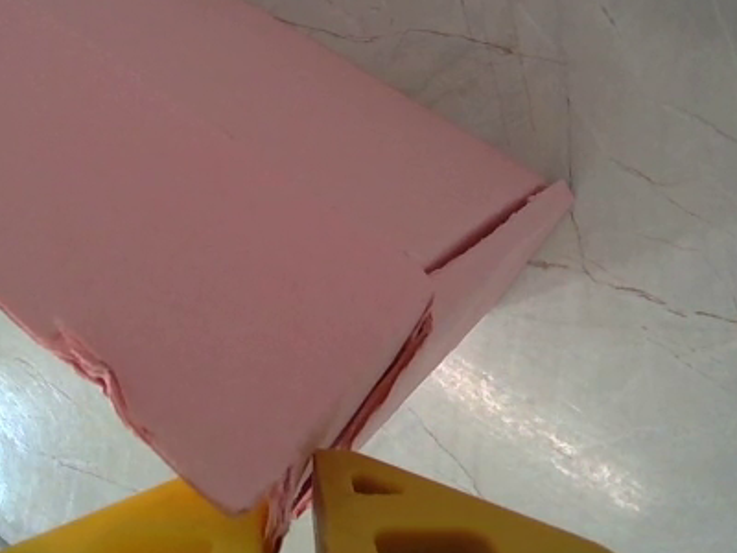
At what distance from the camera does the box at pixel <122, 198> appear? 8.7 cm
At what distance from the camera does the spot at pixel <701, 270> appear? 17.6 cm
At what distance from the camera does the spot at pixel <513, 450> appear? 20.6 cm
At what distance from the camera does the spot at pixel <577, 522> appear? 20.4 cm
At what distance from the camera does the spot at pixel <58, 524> appear? 29.7 cm
At what distance from the camera does the spot at pixel <686, 349> appear? 18.2 cm
How distant is the box at pixel <122, 198> from the spot at pixel <492, 505>? 5.5 cm
